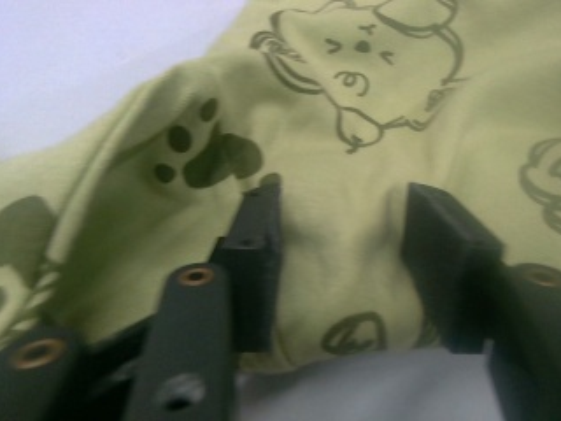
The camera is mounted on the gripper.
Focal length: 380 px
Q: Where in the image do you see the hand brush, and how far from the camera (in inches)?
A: Not found.
Q: Give me the depth of the surface at (x=465, y=285). (in inches) No need to be exact. Leave out the unit.
A: 3
Q: Point to a green garment.
A: (x=461, y=106)
